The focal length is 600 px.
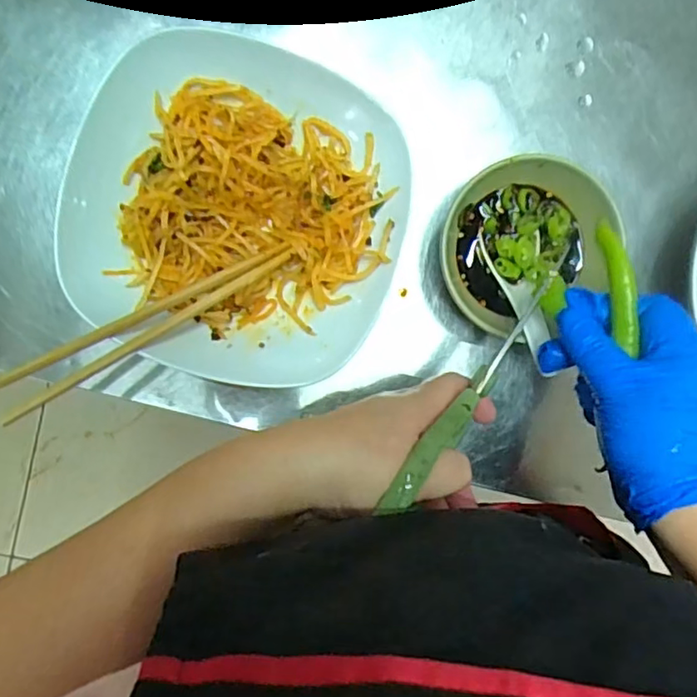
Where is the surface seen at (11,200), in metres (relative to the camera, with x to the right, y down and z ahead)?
(-0.218, -0.096, 0.390)

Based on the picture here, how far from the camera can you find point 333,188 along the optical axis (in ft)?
1.274

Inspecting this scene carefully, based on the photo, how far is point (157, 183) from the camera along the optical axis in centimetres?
37.2

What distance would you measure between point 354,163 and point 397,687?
0.316 metres

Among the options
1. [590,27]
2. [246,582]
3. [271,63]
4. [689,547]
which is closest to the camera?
[246,582]

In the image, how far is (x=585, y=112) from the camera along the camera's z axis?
42.7cm

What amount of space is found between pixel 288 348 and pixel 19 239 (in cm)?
19.0

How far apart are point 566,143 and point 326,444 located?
294mm

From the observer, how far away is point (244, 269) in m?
0.379

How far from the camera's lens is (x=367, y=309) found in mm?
380

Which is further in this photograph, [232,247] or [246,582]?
[232,247]

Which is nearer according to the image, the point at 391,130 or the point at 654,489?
the point at 654,489

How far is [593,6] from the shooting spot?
1.376 feet

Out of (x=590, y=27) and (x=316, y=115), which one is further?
(x=590, y=27)

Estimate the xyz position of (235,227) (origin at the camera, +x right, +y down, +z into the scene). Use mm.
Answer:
(-73, -78, 391)

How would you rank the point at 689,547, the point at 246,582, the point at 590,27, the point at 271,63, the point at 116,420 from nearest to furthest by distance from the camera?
1. the point at 246,582
2. the point at 689,547
3. the point at 271,63
4. the point at 590,27
5. the point at 116,420

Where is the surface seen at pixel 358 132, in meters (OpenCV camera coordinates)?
(0.007, -0.135, 0.377)

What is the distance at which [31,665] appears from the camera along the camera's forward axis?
224 millimetres

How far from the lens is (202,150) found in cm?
37.3

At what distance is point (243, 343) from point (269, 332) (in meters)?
0.019

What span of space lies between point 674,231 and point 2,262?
463mm

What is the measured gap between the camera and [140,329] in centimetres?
35.8

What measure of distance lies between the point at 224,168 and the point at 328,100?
76mm
